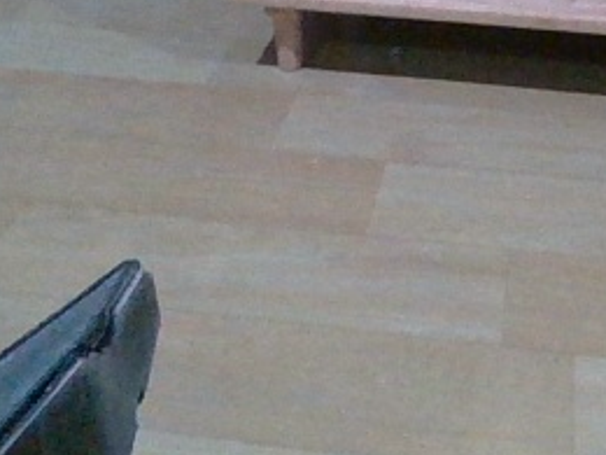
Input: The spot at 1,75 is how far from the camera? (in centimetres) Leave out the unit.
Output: 119.6
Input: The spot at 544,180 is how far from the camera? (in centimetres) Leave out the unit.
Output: 95.8
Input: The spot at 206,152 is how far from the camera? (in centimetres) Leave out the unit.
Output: 104.1
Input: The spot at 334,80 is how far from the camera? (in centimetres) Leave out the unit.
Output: 113.8
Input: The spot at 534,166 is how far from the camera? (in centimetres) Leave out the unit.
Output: 97.6
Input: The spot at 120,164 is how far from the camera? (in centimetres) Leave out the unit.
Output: 103.3
